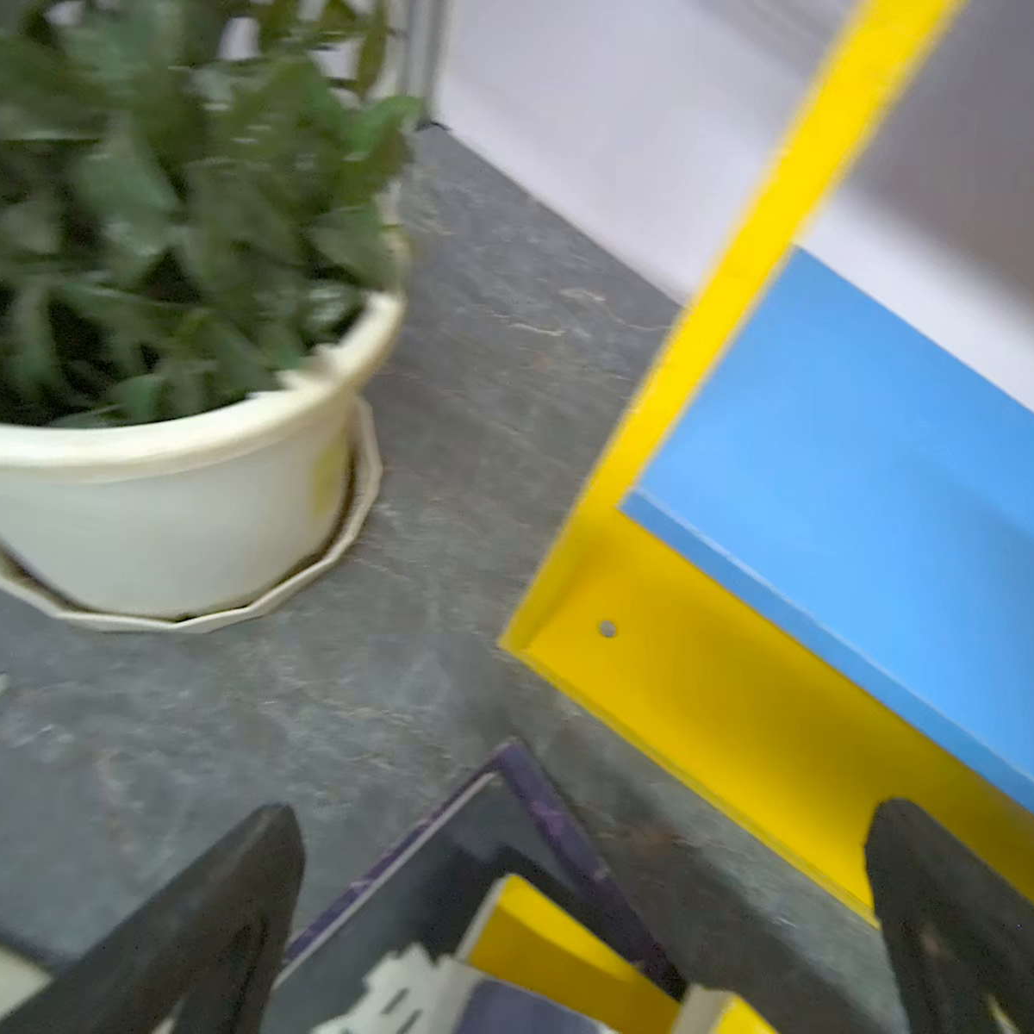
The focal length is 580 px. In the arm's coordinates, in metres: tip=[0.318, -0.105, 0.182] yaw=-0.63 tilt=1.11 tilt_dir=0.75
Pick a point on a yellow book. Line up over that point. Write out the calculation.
Yellow book: pixel (529, 945)
Where the gripper would land: (420, 898)
Offset right in the picture ≈ 0.035 m
Offset up in the picture ≈ -0.012 m
Picture right, in the arm's axes = (cos(yaw), sin(yaw)) = (cos(-0.63), sin(-0.63)) = (0.808, -0.589)
Picture up, in the arm's axes = (-sin(yaw), cos(yaw)) = (0.589, 0.808)
Move = offset right × picture right + offset up × picture up = 0.035 × (0.808, -0.589) + (-0.012) × (0.589, 0.808) = (0.021, -0.030) m
New position = tip + move = (0.318, -0.105) + (0.021, -0.030) = (0.339, -0.135) m
Distance to move = √(0.021² + (-0.030)²) = 0.037 m
Already lined up (within 0.02 m)? 0.037 ≥ 0.02, so no
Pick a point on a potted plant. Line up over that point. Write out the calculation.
Potted plant: pixel (70, 295)
Where the gripper would land: (420, 898)
Offset right in the picture ≈ -0.117 m
Offset up in the picture ≈ 0.106 m
Picture right, in the arm's axes = (cos(yaw), sin(yaw)) = (cos(-0.63), sin(-0.63)) = (0.808, -0.589)
Picture up, in the arm's axes = (-sin(yaw), cos(yaw)) = (0.589, 0.808)
Move = offset right × picture right + offset up × picture up = -0.117 × (0.808, -0.589) + 0.106 × (0.589, 0.808) = (-0.032, 0.155) m
New position = tip + move = (0.318, -0.105) + (-0.032, 0.155) = (0.286, 0.050) m
Distance to move = √((-0.032)² + 0.155²) = 0.158 m
Already lined up (within 0.02 m)? 0.158 ≥ 0.02, so no
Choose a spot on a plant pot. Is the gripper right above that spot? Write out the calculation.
Plant pot: pixel (161, 519)
Where the gripper would land: (420, 898)
Offset right in the picture ≈ -0.101 m
Offset up in the picture ≈ 0.090 m
Picture right, in the arm's axes = (cos(yaw), sin(yaw)) = (cos(-0.63), sin(-0.63)) = (0.808, -0.589)
Picture up, in the arm's axes = (-sin(yaw), cos(yaw)) = (0.589, 0.808)
Move = offset right × picture right + offset up × picture up = -0.101 × (0.808, -0.589) + 0.090 × (0.589, 0.808) = (-0.029, 0.132) m
New position = tip + move = (0.318, -0.105) + (-0.029, 0.132) = (0.289, 0.027) m
Distance to move = √((-0.029)² + 0.132²) = 0.135 m
Lined up (within 0.02 m)? 0.135 ≥ 0.02, so no
